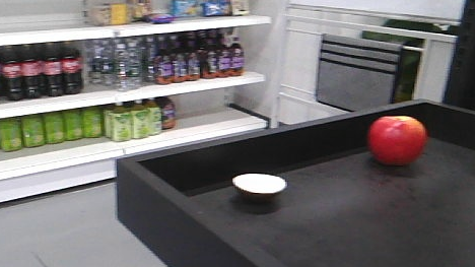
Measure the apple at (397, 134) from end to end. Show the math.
Real span ≈ 8.6 cm
Endpoints: (397, 116), (397, 164)
Apparent span = 164 - 116 = 48 px
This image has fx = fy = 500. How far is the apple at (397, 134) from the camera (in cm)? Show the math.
Distance from the camera = focal length × real span / apparent span = 500 × 8.6 / 48 = 89.6 cm
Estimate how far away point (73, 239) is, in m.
2.087
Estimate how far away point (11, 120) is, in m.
2.490
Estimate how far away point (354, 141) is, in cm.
98.1
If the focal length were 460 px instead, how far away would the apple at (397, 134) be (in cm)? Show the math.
Distance from the camera = focal length × real span / apparent span = 460 × 8.6 / 48 = 82.4 cm
